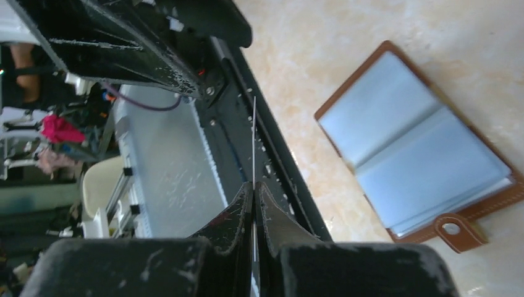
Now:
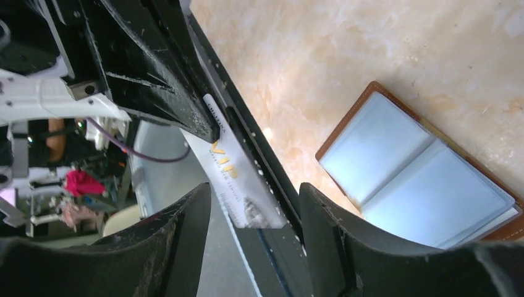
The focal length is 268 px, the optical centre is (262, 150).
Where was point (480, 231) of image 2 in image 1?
[470, 199]
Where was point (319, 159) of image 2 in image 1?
[317, 118]
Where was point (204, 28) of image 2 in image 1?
out of view
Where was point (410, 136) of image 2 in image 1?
[416, 101]
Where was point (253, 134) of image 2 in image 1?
[249, 89]
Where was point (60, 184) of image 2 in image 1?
[37, 128]
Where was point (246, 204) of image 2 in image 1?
moved
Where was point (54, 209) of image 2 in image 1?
[30, 154]
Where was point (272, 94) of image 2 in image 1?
[275, 47]
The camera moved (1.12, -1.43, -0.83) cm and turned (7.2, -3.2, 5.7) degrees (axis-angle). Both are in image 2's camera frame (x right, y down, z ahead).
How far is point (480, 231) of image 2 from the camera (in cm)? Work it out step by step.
Match in image 1: (470, 199)
Lens distortion: small
Corrected for the turn = (470, 199) rotated by (-7.2, 3.2, -5.7) degrees = (507, 214)
Disparity in x = 507 - 480 = 27 px
Pixels from centre = 507 - 262 = 245 px
Depth = (focal length * move right - pixels from centre * move ahead) / disparity = (268 * 1.12 - 245 * (-0.83)) / 27 = (300.16 - (-203.35)) / 27 = 503.51 / 27 = 18.6 cm
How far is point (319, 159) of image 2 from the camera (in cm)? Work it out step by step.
Match in image 1: (317, 118)
Lens distortion: small
Corrected for the turn = (317, 118) rotated by (-7.2, 3.2, -5.7) degrees = (330, 146)
Disparity in y = 146 - 159 = -13 px
Pixels from centre = 146 - 150 = -4 px
Depth = (focal length * move down - pixels from centre * move ahead) / disparity = (268 * (-1.43) - (-4) * (-0.83)) / (-13) = (-383.24 - 3.32) / (-13) = -386.56 / (-13) = 29.7 cm
